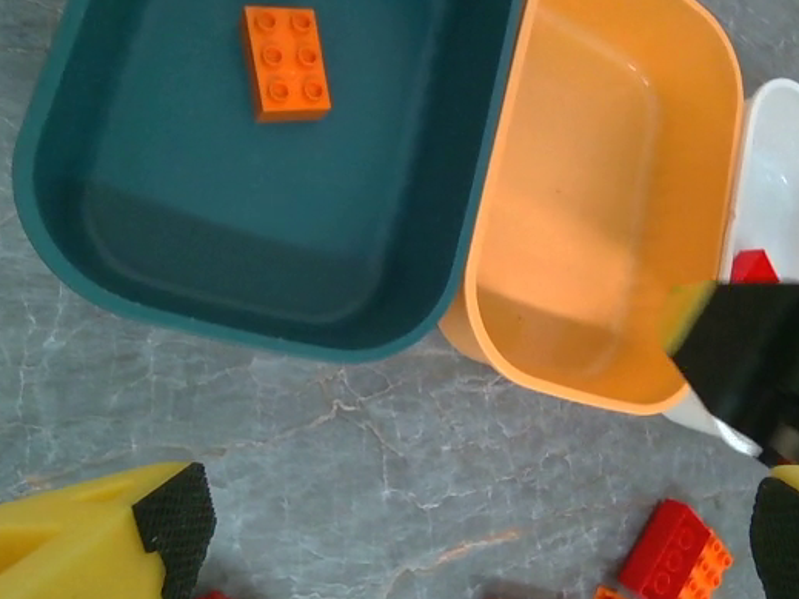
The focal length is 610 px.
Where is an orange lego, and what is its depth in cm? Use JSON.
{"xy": [288, 83], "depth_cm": 27.6}
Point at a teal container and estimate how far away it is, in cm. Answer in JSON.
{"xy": [305, 237], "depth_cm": 29.5}
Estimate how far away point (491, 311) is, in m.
0.345
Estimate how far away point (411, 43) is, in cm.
33.1
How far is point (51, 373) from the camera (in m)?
0.242
